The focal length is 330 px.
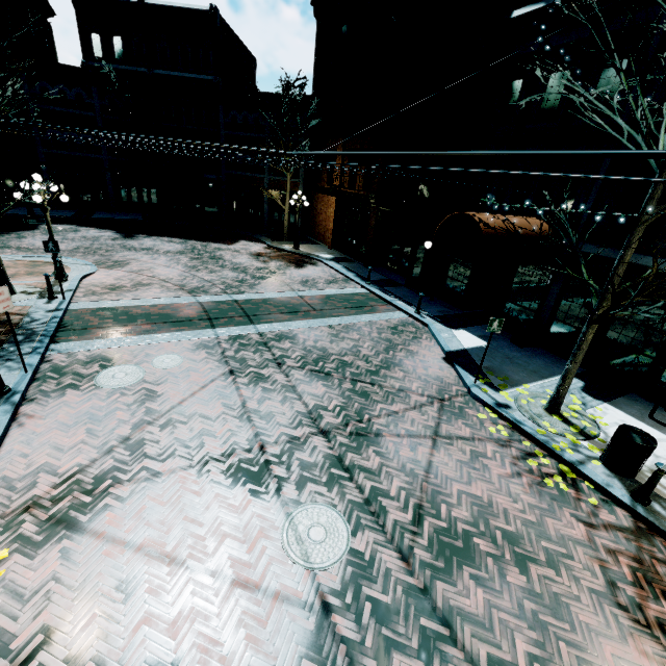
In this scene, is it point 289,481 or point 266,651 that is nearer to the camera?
point 266,651

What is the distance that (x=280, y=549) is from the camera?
4758 mm

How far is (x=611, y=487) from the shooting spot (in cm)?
631

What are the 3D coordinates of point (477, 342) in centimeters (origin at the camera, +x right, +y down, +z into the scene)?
(510, 35, 1178)

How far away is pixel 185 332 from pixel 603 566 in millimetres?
10793

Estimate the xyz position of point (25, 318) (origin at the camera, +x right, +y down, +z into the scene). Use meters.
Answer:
(-9.01, -0.41, 9.76)

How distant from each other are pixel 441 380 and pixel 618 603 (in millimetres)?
5489

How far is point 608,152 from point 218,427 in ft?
23.0

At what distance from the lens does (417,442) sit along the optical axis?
7062 millimetres

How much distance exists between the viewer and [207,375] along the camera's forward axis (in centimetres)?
845

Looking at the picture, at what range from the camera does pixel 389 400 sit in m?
8.34

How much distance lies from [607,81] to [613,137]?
1.71 meters

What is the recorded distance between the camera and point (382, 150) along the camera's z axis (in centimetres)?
1764

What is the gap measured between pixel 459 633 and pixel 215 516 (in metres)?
3.60

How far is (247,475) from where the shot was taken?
19.2ft

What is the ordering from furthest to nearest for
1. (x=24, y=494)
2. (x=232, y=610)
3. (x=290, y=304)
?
(x=290, y=304) > (x=24, y=494) > (x=232, y=610)

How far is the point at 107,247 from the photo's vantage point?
730 inches

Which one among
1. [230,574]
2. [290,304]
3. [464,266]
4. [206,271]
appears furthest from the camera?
[206,271]

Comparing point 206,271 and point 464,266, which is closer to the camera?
point 464,266

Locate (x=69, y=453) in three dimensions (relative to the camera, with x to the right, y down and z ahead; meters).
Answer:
(-4.64, 2.11, 5.86)

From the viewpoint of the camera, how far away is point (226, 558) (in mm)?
4582

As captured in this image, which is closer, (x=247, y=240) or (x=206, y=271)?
(x=206, y=271)

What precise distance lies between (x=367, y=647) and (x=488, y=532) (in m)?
2.62
